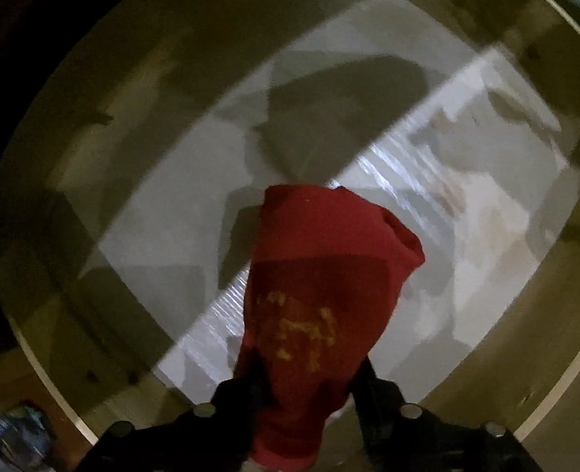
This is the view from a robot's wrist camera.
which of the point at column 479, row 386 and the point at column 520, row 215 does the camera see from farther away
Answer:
The point at column 520, row 215.
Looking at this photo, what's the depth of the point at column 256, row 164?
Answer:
15.4 centimetres.
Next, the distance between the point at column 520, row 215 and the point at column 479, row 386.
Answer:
10.7 centimetres.
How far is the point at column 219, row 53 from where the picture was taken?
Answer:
16.0 centimetres.
